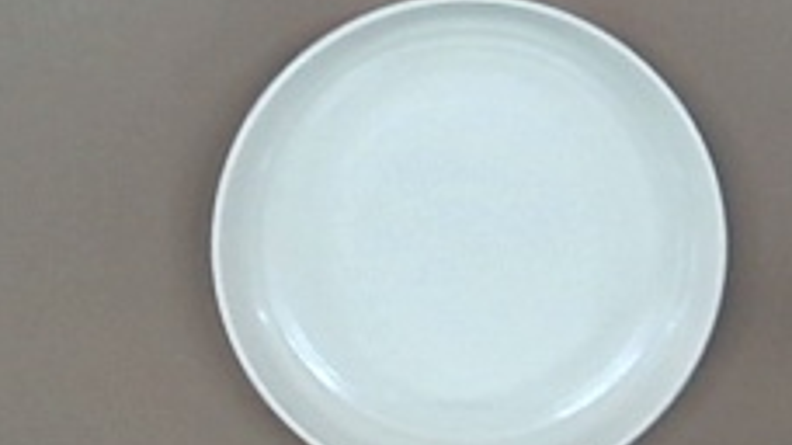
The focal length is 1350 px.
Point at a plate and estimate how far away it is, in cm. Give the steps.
Pixel: (474, 203)
Opposite edges: (213, 245), (724, 245)
Size in the image = 724 - 213 = 511 px
Physical size ≈ 19.7 cm
Depth = focal length * physical size / size in the image = 1350 * 19.7 / 511 = 52.0 cm
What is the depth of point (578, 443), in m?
0.54
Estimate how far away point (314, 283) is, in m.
0.54
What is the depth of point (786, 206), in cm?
53.7
